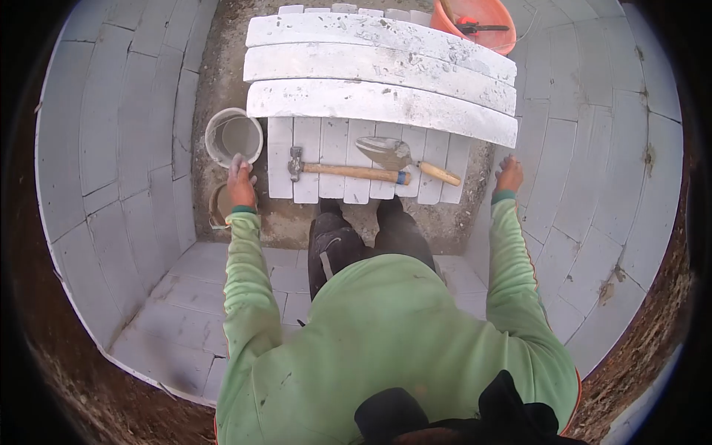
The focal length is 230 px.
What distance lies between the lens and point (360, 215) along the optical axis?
1303 millimetres

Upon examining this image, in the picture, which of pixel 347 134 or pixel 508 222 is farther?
pixel 347 134

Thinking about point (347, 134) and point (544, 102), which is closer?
point (347, 134)

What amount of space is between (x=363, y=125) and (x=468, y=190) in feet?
3.25

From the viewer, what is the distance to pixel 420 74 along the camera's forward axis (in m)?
0.37

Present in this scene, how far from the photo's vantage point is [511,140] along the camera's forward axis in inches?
16.76

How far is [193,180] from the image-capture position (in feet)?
3.58

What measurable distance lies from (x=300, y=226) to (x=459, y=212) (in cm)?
99.4

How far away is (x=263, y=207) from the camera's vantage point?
1.24 meters

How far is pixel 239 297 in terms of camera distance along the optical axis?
1.147 ft

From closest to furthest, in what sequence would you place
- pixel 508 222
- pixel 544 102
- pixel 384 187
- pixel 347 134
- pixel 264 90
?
pixel 264 90 → pixel 508 222 → pixel 347 134 → pixel 384 187 → pixel 544 102

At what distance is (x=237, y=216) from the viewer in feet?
1.40

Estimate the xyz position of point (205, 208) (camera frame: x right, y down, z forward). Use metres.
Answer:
(-0.903, -0.065, 1.168)

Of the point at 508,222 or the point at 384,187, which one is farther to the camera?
the point at 384,187

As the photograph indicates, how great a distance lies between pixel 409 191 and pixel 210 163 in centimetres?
110.5

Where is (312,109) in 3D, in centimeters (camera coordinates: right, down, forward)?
(-7.9, -20.4, 38.6)

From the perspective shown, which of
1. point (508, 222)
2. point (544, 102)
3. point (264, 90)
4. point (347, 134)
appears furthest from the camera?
point (544, 102)

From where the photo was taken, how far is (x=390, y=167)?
0.64 m

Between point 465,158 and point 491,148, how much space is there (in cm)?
83.5

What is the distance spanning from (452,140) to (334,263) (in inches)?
19.44

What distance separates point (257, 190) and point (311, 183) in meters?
0.68

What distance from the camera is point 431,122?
407mm

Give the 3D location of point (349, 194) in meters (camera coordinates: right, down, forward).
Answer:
(-0.016, -0.072, 0.672)
